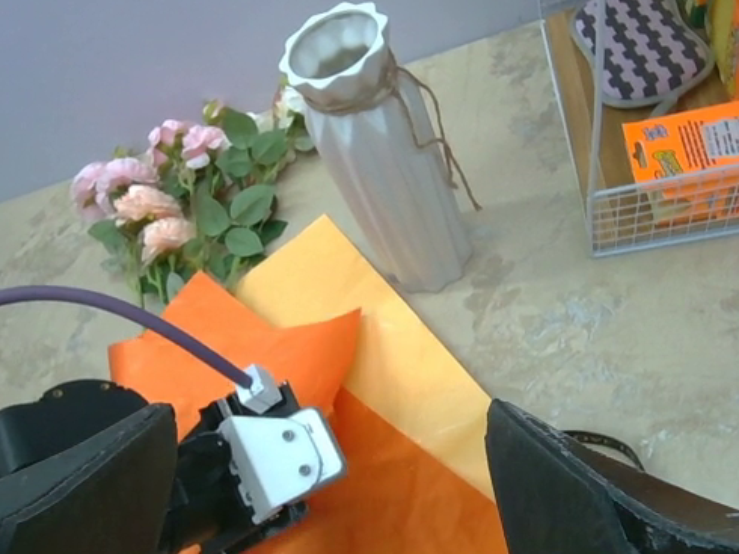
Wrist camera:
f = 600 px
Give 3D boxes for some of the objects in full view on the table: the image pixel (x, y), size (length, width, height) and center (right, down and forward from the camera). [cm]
1. white ceramic vase: [370, 126], [7.7, 7.3, 23.7], [2.1, -7.6, 46.3] cm

